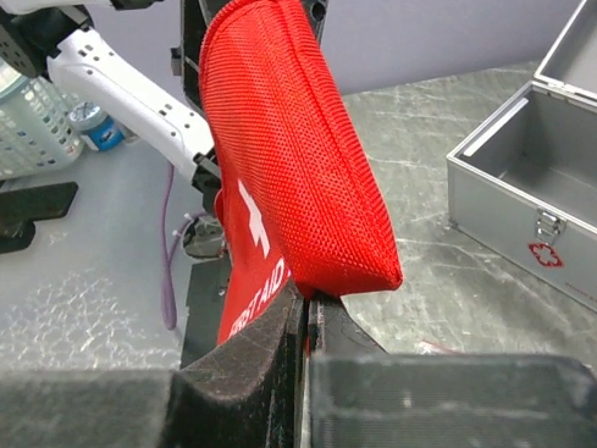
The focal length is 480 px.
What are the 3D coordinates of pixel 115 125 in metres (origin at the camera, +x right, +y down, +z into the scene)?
(-0.320, -0.174, 0.863)

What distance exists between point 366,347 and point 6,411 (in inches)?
2.52

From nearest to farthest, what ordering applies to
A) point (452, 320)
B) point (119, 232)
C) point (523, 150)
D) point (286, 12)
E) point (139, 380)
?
point (139, 380)
point (286, 12)
point (452, 320)
point (523, 150)
point (119, 232)

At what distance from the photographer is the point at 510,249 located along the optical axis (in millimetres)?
525

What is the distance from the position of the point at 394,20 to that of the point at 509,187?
0.390m

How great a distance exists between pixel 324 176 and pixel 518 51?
0.780 metres

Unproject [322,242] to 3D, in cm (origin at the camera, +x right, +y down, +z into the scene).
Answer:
(0.6, 0.4, 11.5)

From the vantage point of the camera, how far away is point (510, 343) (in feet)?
1.579

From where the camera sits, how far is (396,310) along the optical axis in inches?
21.26

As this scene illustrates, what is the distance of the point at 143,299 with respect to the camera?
2.113 ft

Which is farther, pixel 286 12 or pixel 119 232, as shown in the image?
pixel 119 232

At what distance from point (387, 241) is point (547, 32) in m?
0.787

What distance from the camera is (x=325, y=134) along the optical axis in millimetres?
123

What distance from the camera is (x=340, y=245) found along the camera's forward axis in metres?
0.113

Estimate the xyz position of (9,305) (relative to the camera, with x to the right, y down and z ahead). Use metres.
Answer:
(-0.409, 0.116, 0.704)

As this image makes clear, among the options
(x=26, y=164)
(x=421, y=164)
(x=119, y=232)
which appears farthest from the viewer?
(x=26, y=164)

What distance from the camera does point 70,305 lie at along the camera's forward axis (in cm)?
67.3

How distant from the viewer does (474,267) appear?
546 millimetres

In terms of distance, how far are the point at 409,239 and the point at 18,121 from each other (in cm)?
64.1

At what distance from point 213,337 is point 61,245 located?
33.2cm

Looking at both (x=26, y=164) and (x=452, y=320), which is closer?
(x=452, y=320)

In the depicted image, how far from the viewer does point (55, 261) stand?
0.737 m

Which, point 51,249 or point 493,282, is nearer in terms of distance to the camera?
point 493,282
